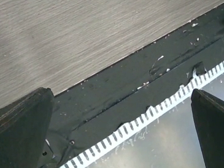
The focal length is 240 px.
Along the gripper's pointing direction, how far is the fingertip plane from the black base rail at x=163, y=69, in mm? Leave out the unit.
185

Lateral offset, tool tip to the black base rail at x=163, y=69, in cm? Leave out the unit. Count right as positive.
7.0

